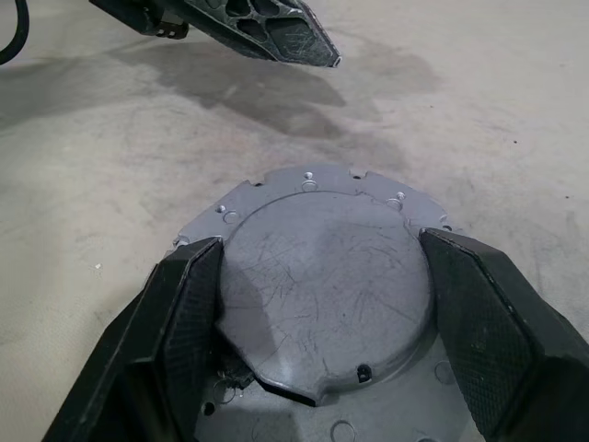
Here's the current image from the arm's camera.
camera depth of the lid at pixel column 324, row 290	3.7 inches
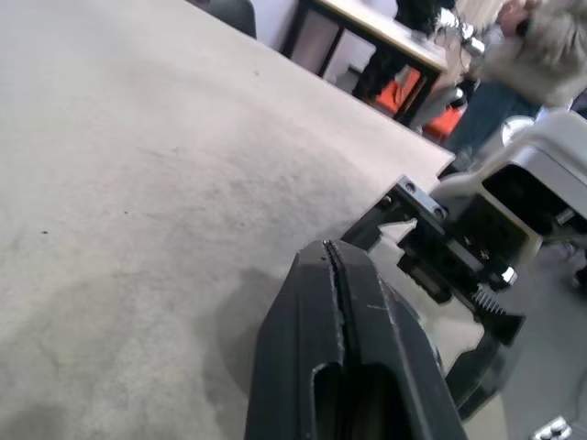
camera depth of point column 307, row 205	11.5 inches
